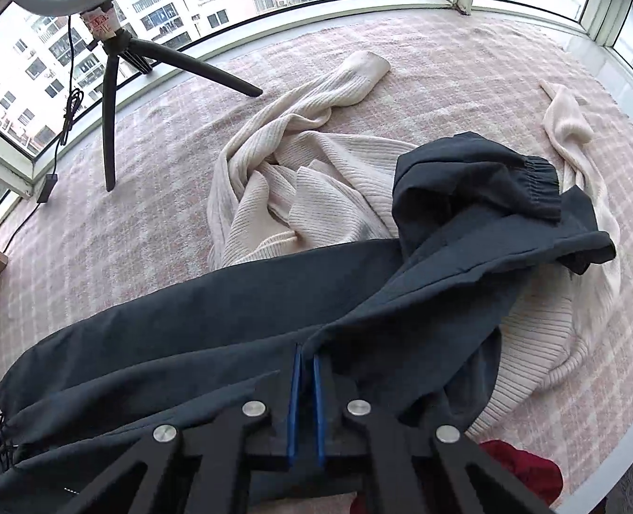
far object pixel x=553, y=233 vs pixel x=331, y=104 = Pixel x=331, y=104
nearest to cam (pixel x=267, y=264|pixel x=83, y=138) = Pixel x=267, y=264
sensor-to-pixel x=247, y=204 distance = 204 mm
